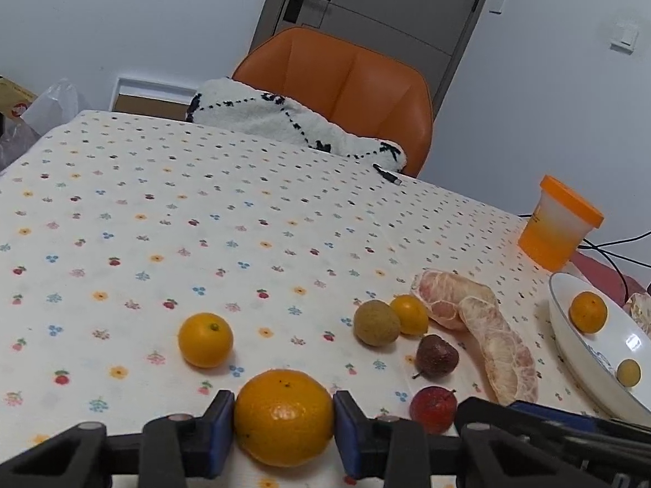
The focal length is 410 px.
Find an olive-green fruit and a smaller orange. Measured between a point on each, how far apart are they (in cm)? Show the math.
Olive-green fruit: at (377, 323), depth ≈ 22.3 cm
Smaller orange: at (205, 338), depth ≈ 17.4 cm
Difference in the image plane ≈ 8.5 cm
Depth difference = 22.3 − 17.4 = 4.9 cm
Distance = √(difference in the image plane² + depth difference²) = √(8.5² + 4.9²) = 9.8 cm
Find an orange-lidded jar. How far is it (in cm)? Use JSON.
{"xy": [562, 218], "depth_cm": 42.7}
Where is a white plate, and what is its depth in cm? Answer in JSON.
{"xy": [623, 343], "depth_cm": 33.9}
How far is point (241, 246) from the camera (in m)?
0.272
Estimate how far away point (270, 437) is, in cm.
13.3
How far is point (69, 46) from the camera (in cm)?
121.4
